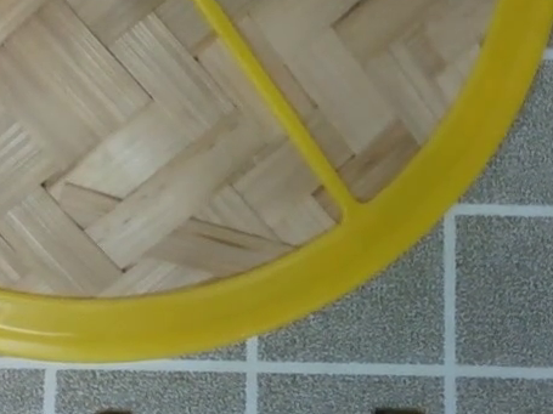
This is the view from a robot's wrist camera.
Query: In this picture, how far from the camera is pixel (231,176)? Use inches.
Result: It's roughly 9.3 in from the lens.
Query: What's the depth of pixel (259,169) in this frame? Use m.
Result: About 0.237 m from the camera.
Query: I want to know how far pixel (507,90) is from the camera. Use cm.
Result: Its depth is about 25.1 cm.
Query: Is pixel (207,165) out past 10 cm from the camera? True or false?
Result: true
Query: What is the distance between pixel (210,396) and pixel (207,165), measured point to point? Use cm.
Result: Approximately 5.5 cm.
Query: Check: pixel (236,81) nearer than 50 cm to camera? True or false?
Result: true
